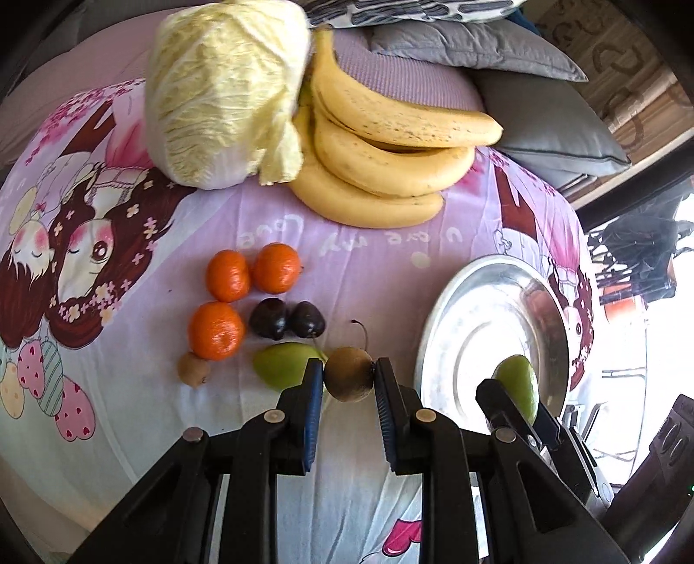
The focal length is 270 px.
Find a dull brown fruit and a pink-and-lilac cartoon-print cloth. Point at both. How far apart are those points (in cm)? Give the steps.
Dull brown fruit: at (349, 380), depth: about 11.6 cm
Pink-and-lilac cartoon-print cloth: at (369, 243), depth: about 23.1 cm
Gap in the image plane: about 8.7 cm
Depth gap = 23.1 - 11.6 = 11.5 cm
Total distance = sqrt(gap in the image plane^2 + depth gap^2) = sqrt(8.7^2 + 11.5^2) = 14.4 cm
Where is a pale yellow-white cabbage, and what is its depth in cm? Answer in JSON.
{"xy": [226, 91], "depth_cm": 9.2}
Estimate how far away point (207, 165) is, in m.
0.149
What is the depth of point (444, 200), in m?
0.269
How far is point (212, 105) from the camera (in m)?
0.097
